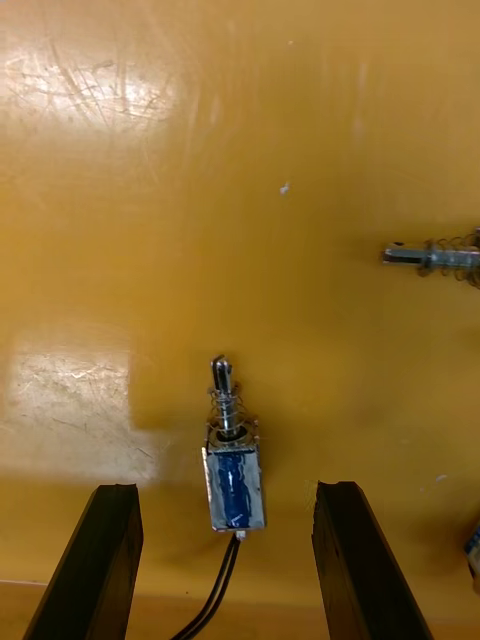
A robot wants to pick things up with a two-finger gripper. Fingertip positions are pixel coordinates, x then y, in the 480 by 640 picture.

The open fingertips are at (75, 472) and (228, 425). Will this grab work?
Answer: No

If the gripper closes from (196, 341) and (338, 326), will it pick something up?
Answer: No

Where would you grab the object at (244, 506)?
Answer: [[166, 438], [298, 429]]

